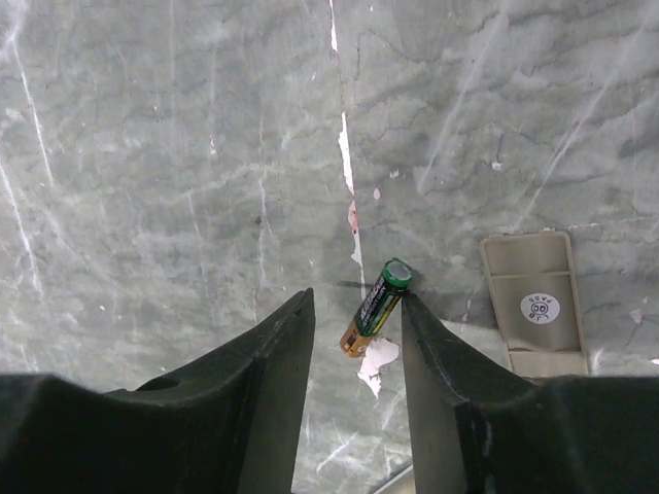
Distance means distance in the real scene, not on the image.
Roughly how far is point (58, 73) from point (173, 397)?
0.152 metres

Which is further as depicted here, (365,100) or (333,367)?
(333,367)

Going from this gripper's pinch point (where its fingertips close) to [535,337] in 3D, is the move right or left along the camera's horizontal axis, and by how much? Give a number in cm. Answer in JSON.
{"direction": "right", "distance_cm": 5.5}

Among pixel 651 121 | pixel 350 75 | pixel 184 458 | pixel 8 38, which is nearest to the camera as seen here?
pixel 184 458

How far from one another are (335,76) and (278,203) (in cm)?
4.9

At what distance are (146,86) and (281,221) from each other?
62 mm

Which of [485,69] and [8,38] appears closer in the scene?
[485,69]

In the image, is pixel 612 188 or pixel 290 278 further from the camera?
pixel 290 278

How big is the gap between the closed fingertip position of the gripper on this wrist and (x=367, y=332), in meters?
0.014

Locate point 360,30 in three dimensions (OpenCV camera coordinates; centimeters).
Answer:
(0.8, -5.5, 11.2)

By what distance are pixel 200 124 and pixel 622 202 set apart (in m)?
0.127

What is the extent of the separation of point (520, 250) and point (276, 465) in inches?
3.29

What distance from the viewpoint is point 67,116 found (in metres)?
0.177

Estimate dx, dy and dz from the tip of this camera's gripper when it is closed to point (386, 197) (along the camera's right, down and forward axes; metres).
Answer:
(0.008, -0.033, -0.016)

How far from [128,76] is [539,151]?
0.432 feet

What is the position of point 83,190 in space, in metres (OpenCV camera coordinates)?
(-0.102, -0.024, 0.197)

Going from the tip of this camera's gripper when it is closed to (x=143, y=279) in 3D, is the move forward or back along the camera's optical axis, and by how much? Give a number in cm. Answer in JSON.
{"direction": "forward", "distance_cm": 6.2}

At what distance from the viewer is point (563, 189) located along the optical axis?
0.357 feet

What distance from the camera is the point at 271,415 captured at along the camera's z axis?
9.2 centimetres

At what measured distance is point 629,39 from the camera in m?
0.088

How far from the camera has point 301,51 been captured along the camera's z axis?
0.122 meters

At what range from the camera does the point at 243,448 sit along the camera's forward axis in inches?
2.89

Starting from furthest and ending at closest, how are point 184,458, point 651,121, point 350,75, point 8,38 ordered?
point 8,38 → point 350,75 → point 651,121 → point 184,458

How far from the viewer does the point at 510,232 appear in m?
0.121

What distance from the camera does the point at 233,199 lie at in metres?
0.161

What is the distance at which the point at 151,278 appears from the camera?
208mm

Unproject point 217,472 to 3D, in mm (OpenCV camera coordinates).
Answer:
(-15, 31, 64)
